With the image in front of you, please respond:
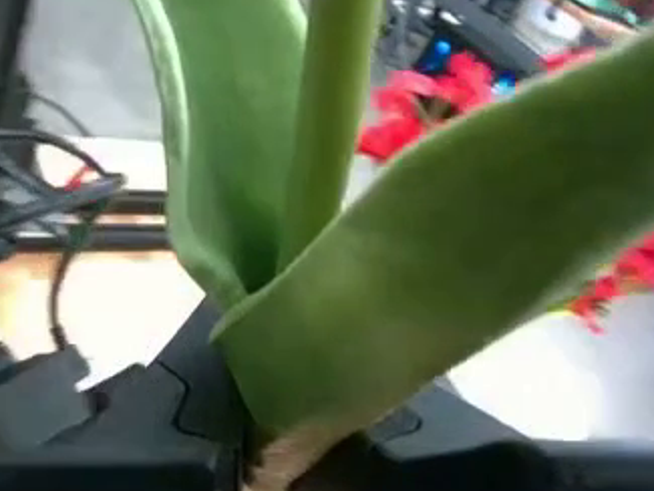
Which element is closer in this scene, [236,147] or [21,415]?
[236,147]

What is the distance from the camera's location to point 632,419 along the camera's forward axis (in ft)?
8.13

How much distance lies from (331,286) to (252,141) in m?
0.04

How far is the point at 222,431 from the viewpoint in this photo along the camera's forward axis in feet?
0.20

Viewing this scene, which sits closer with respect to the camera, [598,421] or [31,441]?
[31,441]

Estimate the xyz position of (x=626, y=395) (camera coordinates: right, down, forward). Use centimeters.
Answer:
(104.1, 52.6, 258.5)

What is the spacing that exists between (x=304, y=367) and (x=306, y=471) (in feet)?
0.05

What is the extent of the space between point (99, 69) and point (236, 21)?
2.65m

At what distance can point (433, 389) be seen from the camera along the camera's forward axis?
0.07m

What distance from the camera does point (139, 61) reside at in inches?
106.31

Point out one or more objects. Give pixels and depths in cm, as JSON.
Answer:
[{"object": "leaves", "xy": [210, 107], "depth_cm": 9.5}]

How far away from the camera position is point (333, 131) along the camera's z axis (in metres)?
0.08

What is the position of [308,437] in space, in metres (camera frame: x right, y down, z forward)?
(-0.002, 0.021, 0.075)

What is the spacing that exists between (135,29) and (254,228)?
10.164 feet

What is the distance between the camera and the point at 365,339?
68 mm

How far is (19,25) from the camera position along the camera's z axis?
0.31 meters

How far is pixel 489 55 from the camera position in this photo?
3270 mm
